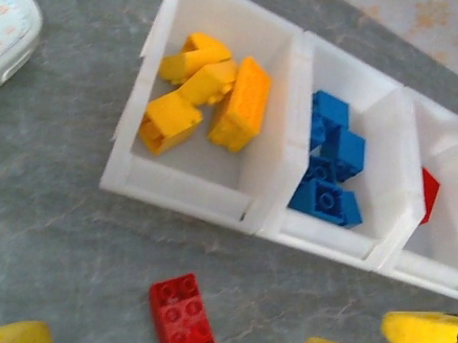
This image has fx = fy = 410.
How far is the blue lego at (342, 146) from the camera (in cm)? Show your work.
True size: about 4.8 cm
Edge pixels: (332, 131), (358, 171)
Size in the image = sqrt((358 - 332)^2 + (171 - 131)^2) = 48 px
Depth = focal length * true size / size in the image = 410 * 4.8 / 48 = 41.0 cm
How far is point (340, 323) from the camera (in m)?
0.36
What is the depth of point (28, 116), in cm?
29.8
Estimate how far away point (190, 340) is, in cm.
27.3
